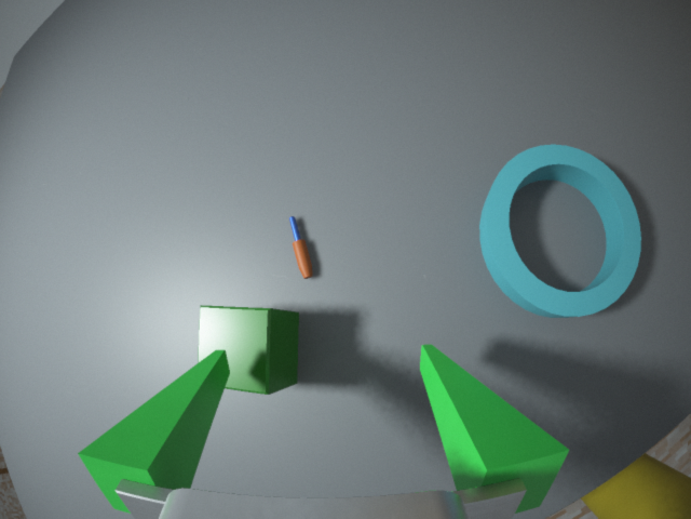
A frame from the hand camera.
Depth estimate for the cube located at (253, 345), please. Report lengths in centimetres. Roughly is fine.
It's 18 centimetres away.
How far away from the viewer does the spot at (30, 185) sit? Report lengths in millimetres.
It's 338 millimetres away.
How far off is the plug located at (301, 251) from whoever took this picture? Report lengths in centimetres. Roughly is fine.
Approximately 22 centimetres.
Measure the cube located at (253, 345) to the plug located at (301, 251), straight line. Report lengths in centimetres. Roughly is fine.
It's about 7 centimetres.
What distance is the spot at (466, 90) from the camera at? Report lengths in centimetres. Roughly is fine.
About 22 centimetres from the camera.
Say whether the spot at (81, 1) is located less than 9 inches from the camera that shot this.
No
